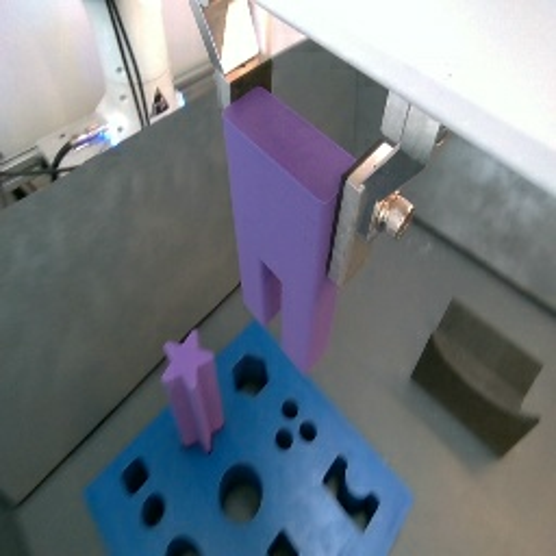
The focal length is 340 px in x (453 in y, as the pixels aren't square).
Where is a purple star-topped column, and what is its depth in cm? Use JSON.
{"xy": [192, 392], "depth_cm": 27.4}
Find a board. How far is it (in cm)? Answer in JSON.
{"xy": [142, 489], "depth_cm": 32.7}
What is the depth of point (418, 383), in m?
0.446
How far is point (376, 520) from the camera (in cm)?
31.8
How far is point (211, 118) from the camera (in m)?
0.497
